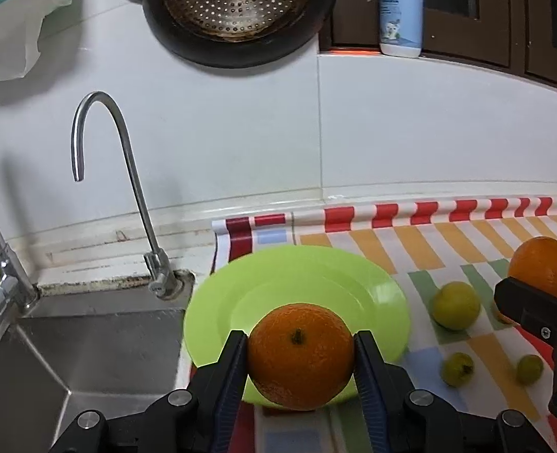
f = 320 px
which of the green plate at <345, 284> and the yellow-green fruit at <456, 305> does the camera see from farther away Answer: the green plate
Between the spot at pixel <33, 268> and the spot at pixel <544, 388>, which is further from where the shot was taken? Answer: the spot at pixel <33, 268>
I want to know how far the spot at pixel <197, 31> is from the camera. Answer: ~30 cm
Check whether the distance from the camera to the spot at pixel <311, 356> exceeds 4 cm. Answer: yes
What's the spatial distance between the spot at pixel <174, 35> and the yellow-green fruit at <456, 305>? Answer: ~41 cm
What's the distance from my viewpoint to the spot at pixel <229, 359>? Answer: ~9 cm
Is the spot at pixel <174, 35> less than 70 cm away from where the picture was taken? Answer: yes
Estimate how far from the lens the spot at pixel <63, 235> is. Answer: ~44 cm
